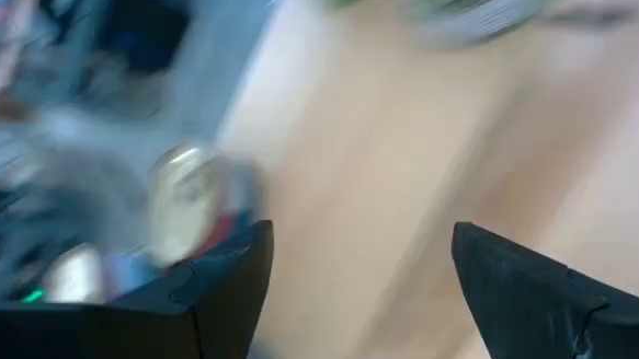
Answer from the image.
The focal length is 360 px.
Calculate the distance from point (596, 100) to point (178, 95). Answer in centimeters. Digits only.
235.5
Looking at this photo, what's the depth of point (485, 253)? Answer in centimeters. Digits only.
8.5
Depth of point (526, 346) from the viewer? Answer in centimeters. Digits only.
7.1
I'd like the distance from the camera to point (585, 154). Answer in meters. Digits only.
0.259
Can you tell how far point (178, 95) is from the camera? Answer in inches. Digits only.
89.7
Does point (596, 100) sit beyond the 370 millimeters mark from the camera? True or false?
False.
